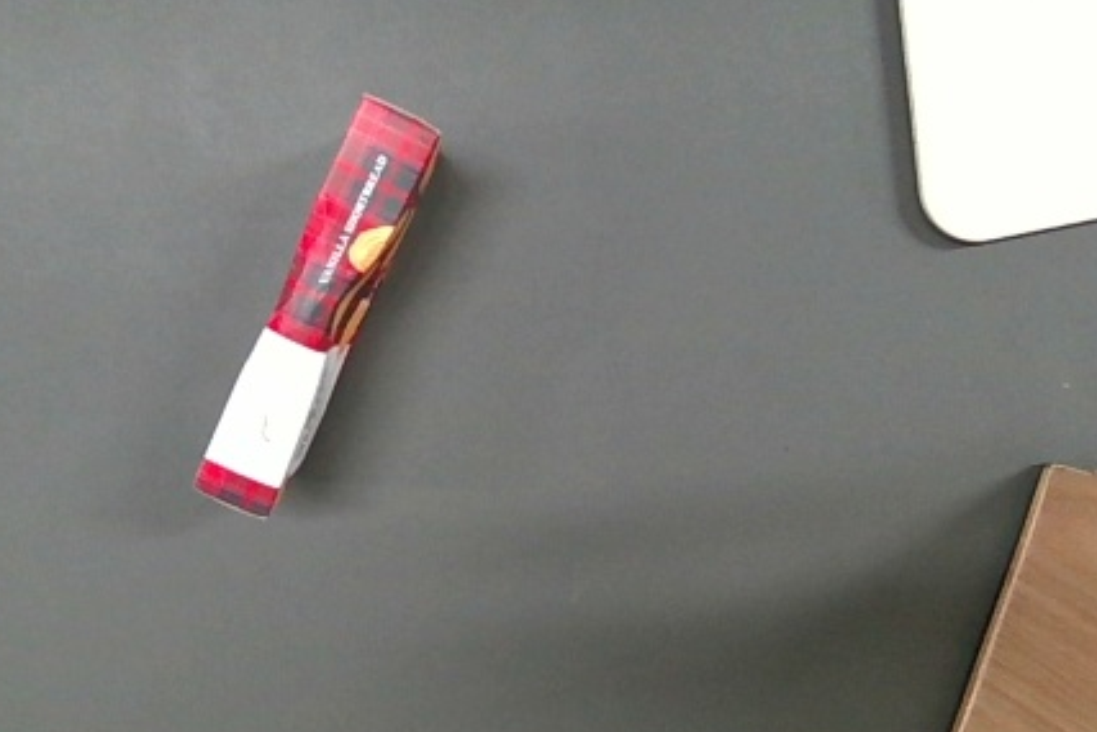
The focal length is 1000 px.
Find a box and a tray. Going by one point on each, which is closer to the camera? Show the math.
Box: at (322, 304), depth ≈ 48.3 cm
Tray: at (1075, 21), depth ≈ 55.2 cm
Comparison: 48.3 < 55.2
Closer to the camera: box
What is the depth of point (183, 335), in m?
0.585
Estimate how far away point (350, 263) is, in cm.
48.0
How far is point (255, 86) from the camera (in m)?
0.559
